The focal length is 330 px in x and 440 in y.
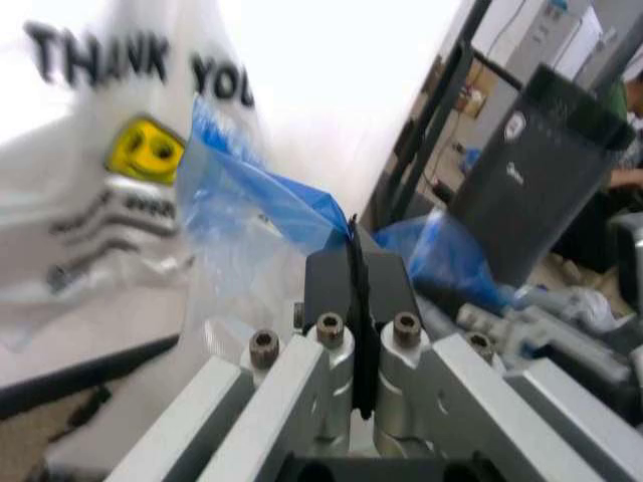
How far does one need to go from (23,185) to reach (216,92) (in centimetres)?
19.0

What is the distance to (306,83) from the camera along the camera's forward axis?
0.48 metres

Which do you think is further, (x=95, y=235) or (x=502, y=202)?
(x=502, y=202)

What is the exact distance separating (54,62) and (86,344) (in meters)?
0.35

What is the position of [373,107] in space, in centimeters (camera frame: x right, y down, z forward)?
(9.7, -18.7, 60.4)

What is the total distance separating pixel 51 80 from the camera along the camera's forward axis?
0.27 metres

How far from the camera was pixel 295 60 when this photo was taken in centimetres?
45.0

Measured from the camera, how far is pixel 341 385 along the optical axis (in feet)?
0.28

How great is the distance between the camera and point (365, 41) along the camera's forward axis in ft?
1.66

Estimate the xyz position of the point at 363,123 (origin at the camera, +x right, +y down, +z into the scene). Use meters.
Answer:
(0.080, -0.168, 0.611)

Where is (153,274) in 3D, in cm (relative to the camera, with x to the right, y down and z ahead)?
(-24.0, 3.4, 46.6)

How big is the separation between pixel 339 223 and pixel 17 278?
0.38 m

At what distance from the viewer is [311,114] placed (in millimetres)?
523

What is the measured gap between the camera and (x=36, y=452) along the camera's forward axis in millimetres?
468

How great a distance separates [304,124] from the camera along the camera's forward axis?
523 mm

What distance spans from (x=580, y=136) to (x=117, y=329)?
0.84 meters

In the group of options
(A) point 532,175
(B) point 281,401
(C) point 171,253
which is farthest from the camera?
(A) point 532,175

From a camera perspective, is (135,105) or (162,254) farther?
(162,254)

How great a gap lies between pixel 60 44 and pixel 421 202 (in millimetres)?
1373

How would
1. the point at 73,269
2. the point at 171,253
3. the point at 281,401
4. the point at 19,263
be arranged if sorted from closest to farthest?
the point at 281,401 → the point at 19,263 → the point at 73,269 → the point at 171,253

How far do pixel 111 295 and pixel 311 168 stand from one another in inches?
13.82

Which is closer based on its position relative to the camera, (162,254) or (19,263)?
(19,263)

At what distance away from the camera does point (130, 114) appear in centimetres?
34.9
